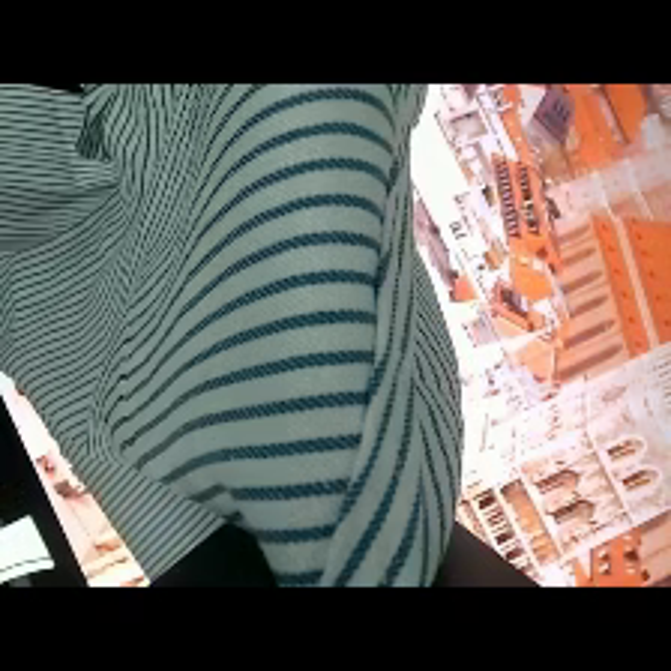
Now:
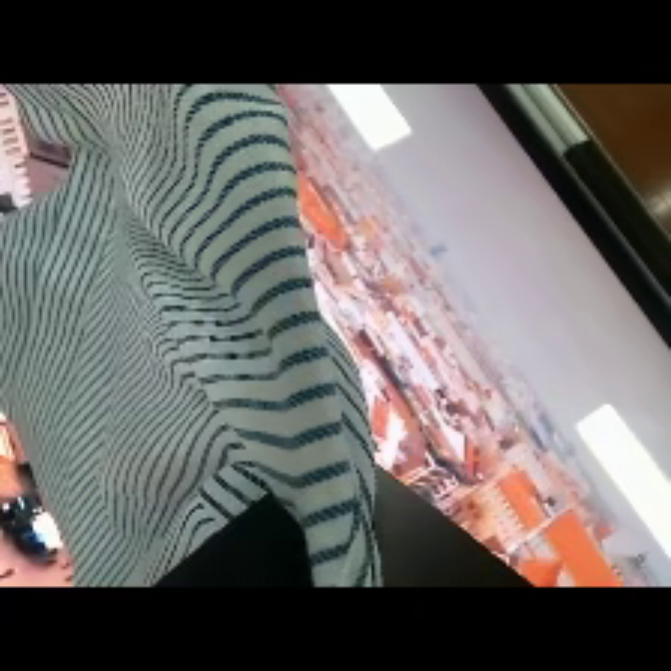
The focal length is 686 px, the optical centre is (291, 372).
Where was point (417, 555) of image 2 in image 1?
on the gripper
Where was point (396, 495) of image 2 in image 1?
on the gripper
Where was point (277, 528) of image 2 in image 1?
on the gripper
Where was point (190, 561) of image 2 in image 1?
on the gripper
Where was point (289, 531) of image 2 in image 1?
on the gripper
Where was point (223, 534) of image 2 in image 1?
on the gripper
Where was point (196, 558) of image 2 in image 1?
on the gripper
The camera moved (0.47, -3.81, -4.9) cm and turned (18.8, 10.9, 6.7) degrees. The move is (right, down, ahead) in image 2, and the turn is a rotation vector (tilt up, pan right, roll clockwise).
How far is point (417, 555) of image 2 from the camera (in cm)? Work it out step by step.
Match in image 1: it moves with the camera, so can't triangulate
Depth ≈ 11.3 cm
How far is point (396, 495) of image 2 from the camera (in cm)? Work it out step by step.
Match in image 1: it moves with the camera, so can't triangulate
Depth ≈ 14.0 cm
